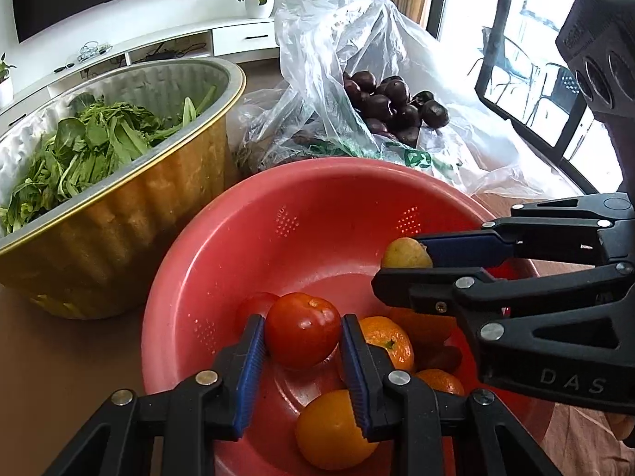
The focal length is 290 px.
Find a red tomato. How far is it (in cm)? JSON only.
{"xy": [304, 325], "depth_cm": 10.6}
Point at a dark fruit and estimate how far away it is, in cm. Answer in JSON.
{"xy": [365, 81], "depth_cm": 25.8}
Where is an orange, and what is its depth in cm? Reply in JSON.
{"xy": [329, 437], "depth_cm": 9.5}
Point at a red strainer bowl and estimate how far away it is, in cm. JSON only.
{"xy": [314, 227], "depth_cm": 17.6}
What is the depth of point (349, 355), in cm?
9.6
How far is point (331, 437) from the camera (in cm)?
9.5
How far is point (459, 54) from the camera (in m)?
1.700
